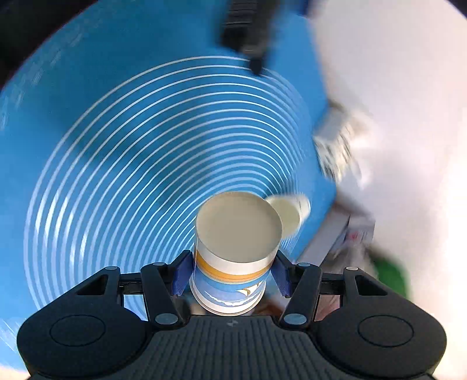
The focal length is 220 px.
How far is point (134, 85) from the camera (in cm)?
12.8
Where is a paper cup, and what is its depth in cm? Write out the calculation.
Location: (239, 229)
Edge pixels: (194, 249), (274, 257)
Size in pixels = sqrt((274 - 194)^2 + (257 - 249)^2) = 80 px
True size: about 4.3 cm
Depth = focal length * true size / size in pixels = 220 * 4.3 / 80 = 11.8 cm
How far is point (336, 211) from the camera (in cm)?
66.1
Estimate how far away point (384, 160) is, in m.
0.399
